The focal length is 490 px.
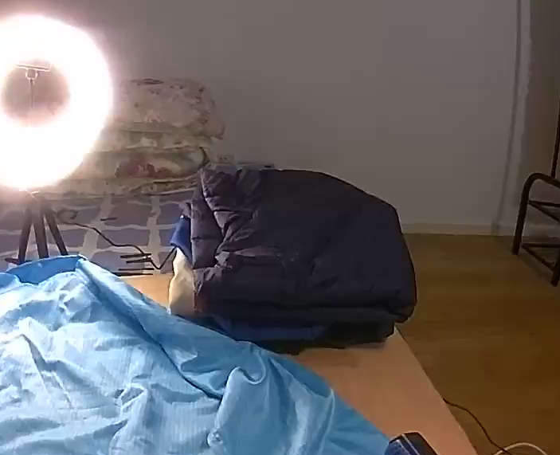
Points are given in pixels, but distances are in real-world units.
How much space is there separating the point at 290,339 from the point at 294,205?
19.2cm

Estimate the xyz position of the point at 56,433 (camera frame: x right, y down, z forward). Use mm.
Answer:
(-233, 220, 453)

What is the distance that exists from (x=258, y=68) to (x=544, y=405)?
59.03 inches

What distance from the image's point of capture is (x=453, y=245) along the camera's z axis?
2.097 meters

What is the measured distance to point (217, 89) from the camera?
1842mm

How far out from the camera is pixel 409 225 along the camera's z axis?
223.4 cm

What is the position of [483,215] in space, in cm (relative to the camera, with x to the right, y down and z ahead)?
(102.1, -8.1, 231.0)

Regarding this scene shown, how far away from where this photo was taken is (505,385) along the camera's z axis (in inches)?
45.16

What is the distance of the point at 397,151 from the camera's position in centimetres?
209.7

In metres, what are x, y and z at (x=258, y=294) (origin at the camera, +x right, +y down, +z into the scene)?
(-0.026, 0.083, 0.609)

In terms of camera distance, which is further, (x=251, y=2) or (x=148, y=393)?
(x=251, y=2)

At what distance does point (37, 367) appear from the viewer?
563 mm

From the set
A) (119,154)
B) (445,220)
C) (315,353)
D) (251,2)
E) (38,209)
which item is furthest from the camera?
(445,220)

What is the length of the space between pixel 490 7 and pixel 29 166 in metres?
2.043

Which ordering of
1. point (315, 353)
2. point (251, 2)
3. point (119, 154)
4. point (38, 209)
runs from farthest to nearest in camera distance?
point (251, 2), point (119, 154), point (38, 209), point (315, 353)

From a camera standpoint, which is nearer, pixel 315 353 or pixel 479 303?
pixel 315 353

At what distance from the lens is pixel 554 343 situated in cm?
135.8

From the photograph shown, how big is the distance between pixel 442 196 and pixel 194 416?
6.376ft

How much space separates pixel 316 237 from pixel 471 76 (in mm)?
1772

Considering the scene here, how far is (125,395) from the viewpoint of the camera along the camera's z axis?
532 millimetres

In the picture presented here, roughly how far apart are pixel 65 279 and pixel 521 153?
2.216 m

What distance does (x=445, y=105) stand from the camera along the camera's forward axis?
6.811 ft

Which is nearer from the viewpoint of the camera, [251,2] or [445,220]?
[251,2]
